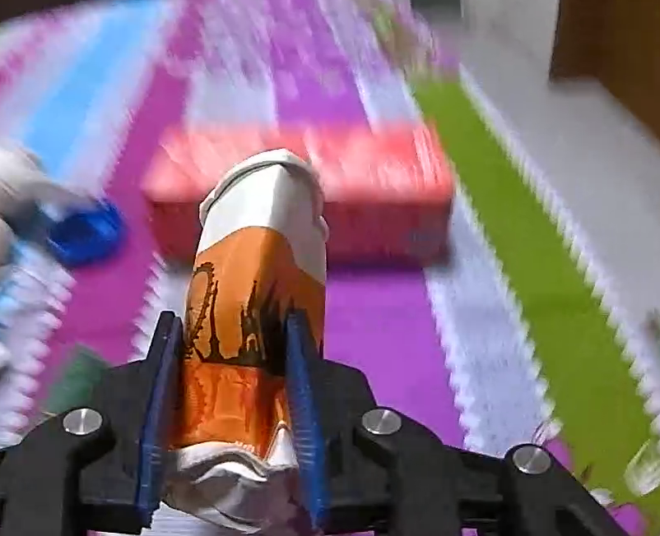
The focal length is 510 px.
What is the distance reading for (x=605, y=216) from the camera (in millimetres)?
1334

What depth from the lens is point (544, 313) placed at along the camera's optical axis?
19.3cm

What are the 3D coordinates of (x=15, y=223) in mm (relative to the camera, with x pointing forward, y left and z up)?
(232, 167, 20)

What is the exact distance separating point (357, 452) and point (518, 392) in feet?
0.366

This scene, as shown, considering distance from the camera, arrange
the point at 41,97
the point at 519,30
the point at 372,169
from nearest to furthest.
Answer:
the point at 372,169, the point at 41,97, the point at 519,30

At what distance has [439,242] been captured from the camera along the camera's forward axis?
20.9 centimetres

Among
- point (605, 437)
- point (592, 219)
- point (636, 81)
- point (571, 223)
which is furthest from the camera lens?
point (636, 81)

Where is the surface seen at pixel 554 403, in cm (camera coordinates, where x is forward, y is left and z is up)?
(16.5, -8.2, -5.0)

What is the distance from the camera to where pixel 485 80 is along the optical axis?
1.886 m

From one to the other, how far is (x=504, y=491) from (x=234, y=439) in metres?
0.048

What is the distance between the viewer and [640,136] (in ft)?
5.273

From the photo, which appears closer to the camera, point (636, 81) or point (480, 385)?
point (480, 385)

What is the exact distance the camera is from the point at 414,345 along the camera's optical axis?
0.606 ft

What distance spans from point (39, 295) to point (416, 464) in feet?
0.626

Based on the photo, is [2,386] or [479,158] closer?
[2,386]

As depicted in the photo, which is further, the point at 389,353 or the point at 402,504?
the point at 389,353

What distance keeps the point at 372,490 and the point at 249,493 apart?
0.095 ft

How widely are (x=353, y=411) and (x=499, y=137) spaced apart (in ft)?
0.790

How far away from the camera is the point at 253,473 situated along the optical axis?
0.087 meters

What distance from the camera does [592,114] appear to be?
5.645 ft

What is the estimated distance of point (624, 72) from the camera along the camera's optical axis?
1673 mm

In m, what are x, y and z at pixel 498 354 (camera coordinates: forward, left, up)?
(0.180, -0.063, -0.033)

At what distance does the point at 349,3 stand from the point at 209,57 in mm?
185
